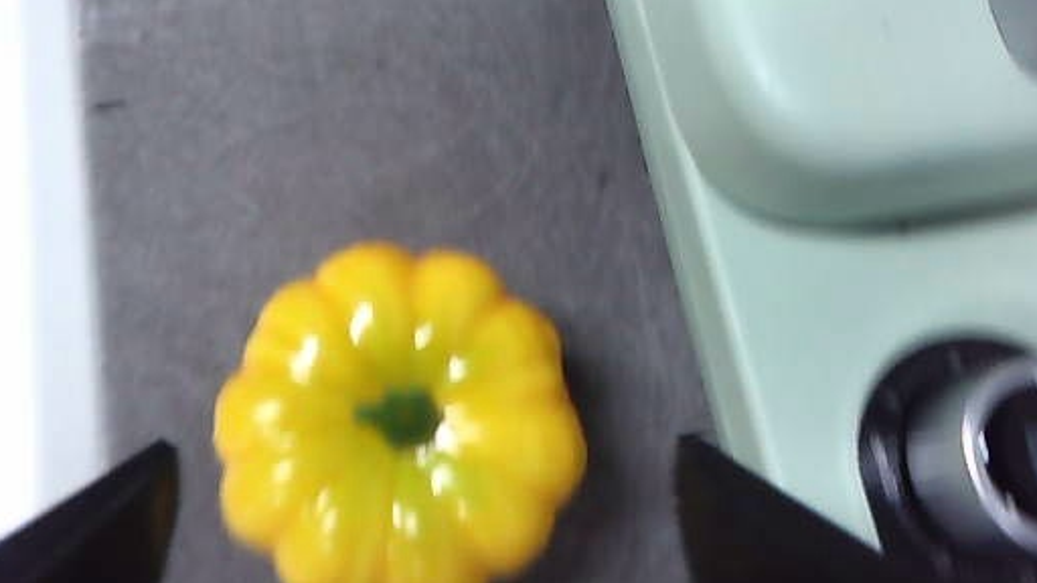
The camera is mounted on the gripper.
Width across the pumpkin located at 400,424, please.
~7.5 cm.
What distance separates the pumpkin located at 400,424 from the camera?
~18.9 cm.
